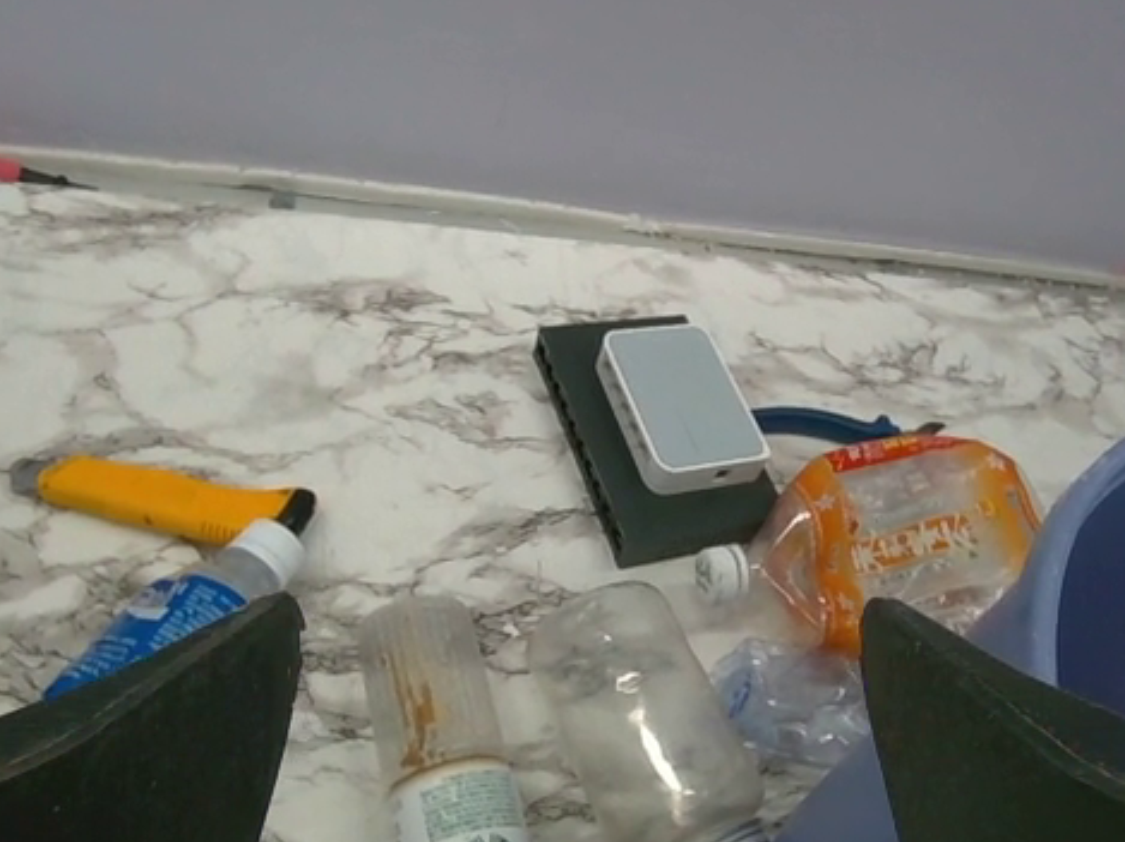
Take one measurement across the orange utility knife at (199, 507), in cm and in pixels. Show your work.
Actual span ≈ 14.6 cm
Edge pixels: (14, 480), (306, 523)
Span in the image = √((306 − 14)² + (523 − 480)²) = 295 px
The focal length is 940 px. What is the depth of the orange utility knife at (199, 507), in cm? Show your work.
Depth = focal length × actual span / span in the image = 940 × 14.6 / 295 = 46.5 cm
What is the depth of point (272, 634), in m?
0.137
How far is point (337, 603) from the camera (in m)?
0.460
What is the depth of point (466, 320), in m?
0.591
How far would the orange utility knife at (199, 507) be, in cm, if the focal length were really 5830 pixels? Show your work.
Depth = focal length × actual span / span in the image = 5830 × 14.6 / 295 = 288.5 cm
